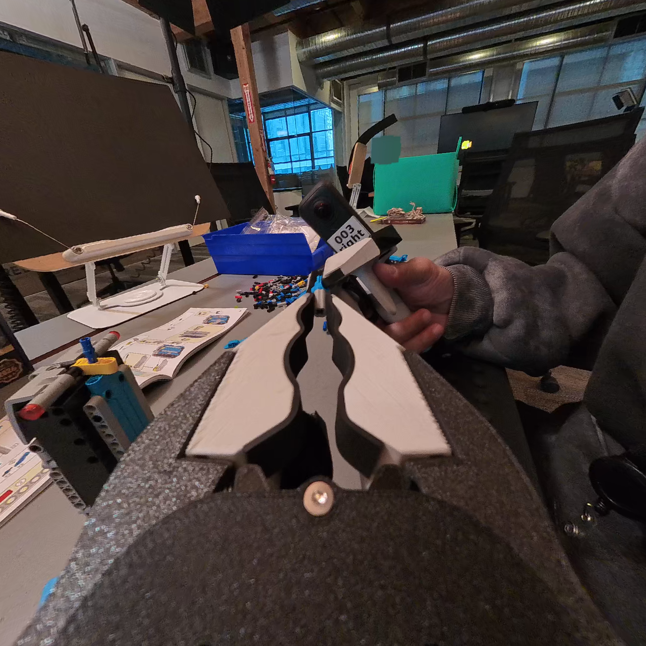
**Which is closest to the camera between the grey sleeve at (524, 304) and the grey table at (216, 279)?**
the grey sleeve

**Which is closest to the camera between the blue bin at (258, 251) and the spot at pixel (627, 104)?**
the blue bin at (258, 251)

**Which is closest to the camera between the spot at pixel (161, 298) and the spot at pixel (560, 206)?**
the spot at pixel (161, 298)

